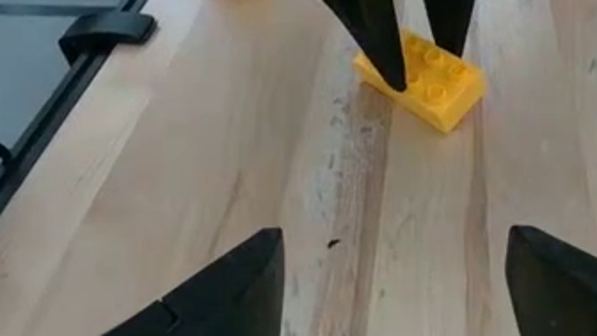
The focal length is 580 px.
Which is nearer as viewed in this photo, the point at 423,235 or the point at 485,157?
the point at 423,235

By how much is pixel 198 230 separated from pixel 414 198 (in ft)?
0.329

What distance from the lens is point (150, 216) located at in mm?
277

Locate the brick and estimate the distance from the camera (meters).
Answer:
[429, 86], 0.289 meters

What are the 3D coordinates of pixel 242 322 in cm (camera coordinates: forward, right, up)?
(7.7, -0.7, -2.0)

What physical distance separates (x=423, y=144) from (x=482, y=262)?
0.237 feet

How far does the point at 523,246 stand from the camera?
9.5 cm

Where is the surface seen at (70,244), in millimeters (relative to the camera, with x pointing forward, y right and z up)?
(271, -103, -35)

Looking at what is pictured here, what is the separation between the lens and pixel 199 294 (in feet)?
0.254

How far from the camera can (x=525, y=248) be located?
0.093 metres

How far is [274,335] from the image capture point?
0.317ft

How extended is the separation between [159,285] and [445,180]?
0.136 metres

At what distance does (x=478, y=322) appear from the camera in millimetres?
219

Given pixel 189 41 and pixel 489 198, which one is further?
pixel 189 41

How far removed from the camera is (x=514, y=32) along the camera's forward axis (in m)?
0.338

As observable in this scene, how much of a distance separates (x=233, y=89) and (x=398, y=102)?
96 mm

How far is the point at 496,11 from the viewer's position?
356mm

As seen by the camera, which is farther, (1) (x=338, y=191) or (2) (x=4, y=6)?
(2) (x=4, y=6)
